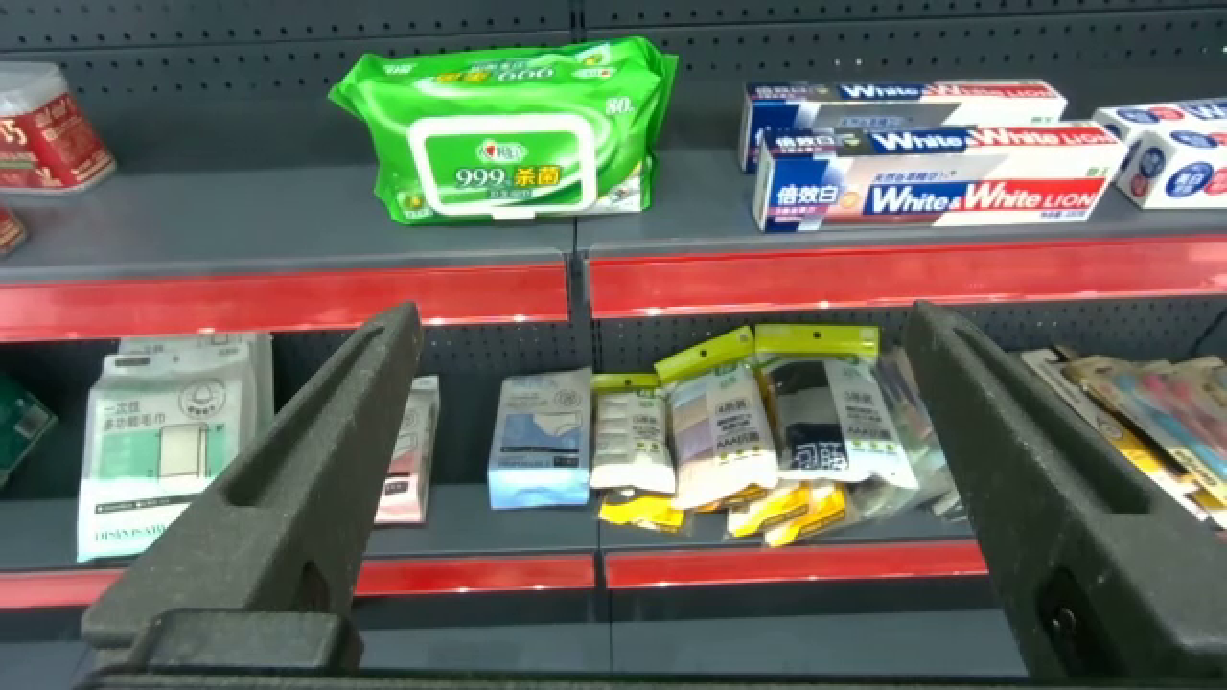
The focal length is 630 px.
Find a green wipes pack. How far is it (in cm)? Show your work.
Pixel: (518, 127)
Edge pixels: (375, 140), (660, 123)
Size in pixels = √((660 − 375)² + (140 − 123)²) = 286 px
Physical size ≈ 18.3 cm
Distance = focal length × physical size / size in pixels = 630 × 18.3 / 286 = 40.3 cm
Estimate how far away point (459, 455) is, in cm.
83.1
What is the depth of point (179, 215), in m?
0.479
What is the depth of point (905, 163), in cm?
40.0
